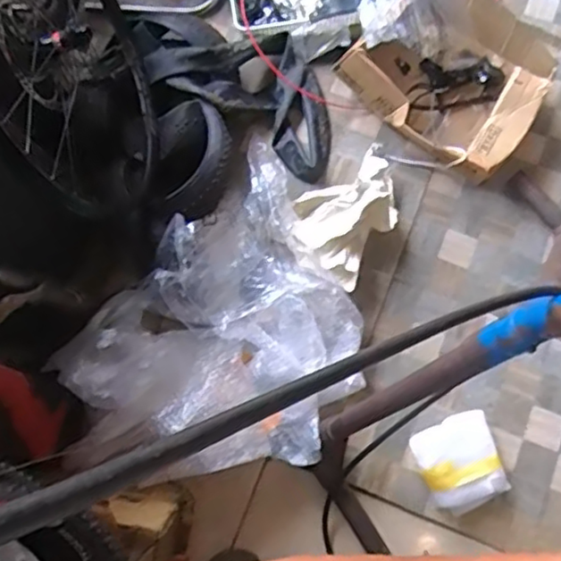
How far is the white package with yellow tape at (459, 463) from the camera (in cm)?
117.2
